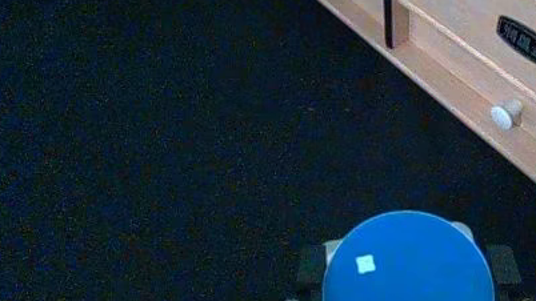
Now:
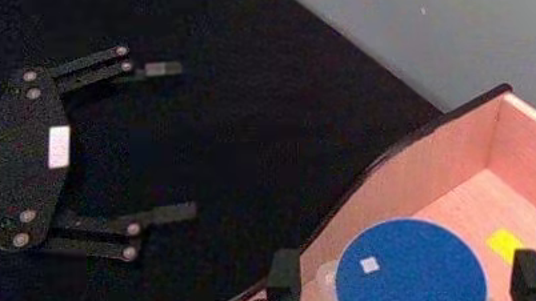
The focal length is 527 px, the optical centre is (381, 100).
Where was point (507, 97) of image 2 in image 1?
out of view
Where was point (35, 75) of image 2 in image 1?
out of view
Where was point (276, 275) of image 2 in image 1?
on the gripper
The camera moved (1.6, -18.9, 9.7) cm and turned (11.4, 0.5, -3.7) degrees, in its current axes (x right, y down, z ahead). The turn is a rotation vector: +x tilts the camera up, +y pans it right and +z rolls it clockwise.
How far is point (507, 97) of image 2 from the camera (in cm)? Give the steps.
Match in image 1: out of view, so can't triangulate
Depth by eye ≈ 26.4 cm
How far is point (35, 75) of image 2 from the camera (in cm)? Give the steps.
Match in image 1: out of view, so can't triangulate
Depth by eye ≈ 24.7 cm
